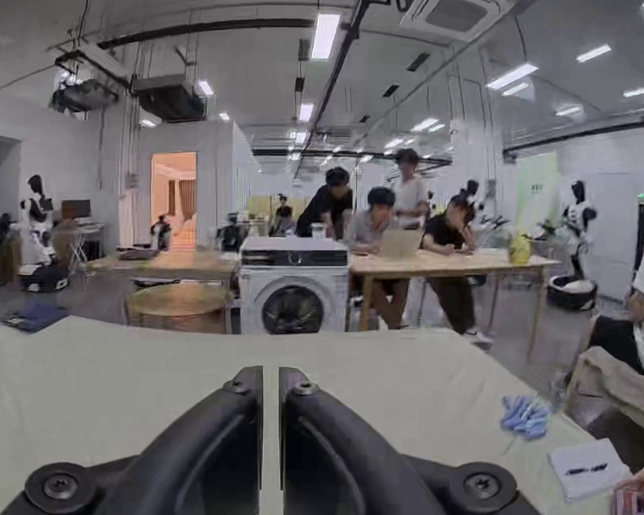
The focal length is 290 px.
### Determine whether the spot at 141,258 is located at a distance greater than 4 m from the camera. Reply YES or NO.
NO

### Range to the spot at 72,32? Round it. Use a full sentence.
From the lens, the spot at 72,32 is about 2.5 m away.

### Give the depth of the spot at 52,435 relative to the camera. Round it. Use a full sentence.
From the lens, the spot at 52,435 is about 0.4 m away.

